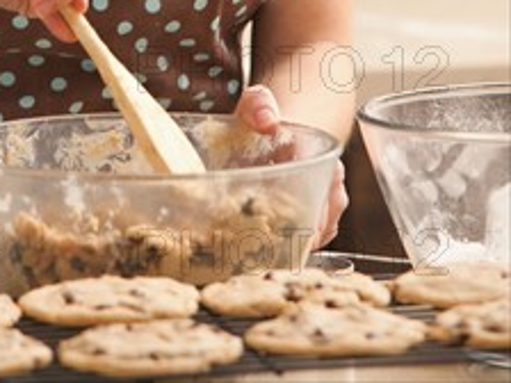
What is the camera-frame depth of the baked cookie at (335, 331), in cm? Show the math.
Opposite edges: (246, 331), (426, 331)
Actual size parallel to the image plane ≈ 8.2 cm
Size in the image = 426 − 246 = 180 px
Focal length ≈ 3950 px
Depth = focal length × actual size / size in the image = 3950 × 8.2 / 180 = 179.9 cm
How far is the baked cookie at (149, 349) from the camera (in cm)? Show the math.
Opposite edges: (56, 355), (242, 344)
Actual size parallel to the image plane ≈ 8.3 cm
Size in the image = √((242 − 56)² + (355 − 344)²) = 186 px
Depth = focal length × actual size / size in the image = 3950 × 8.3 / 186 = 176.3 cm
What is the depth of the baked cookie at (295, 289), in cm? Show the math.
Opposite edges: (200, 302), (386, 284)
Actual size parallel to the image plane ≈ 8.7 cm
Size in the image = √((386 − 200)² + (302 − 284)²) = 187 px
Depth = focal length × actual size / size in the image = 3950 × 8.7 / 187 = 183.8 cm
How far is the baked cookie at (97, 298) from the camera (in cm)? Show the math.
Opposite edges: (19, 307), (199, 291)
Actual size parallel to the image plane ≈ 8.4 cm
Size in the image = √((199 − 19)² + (307 − 291)²) = 181 px
Depth = focal length × actual size / size in the image = 3950 × 8.4 / 181 = 183.3 cm
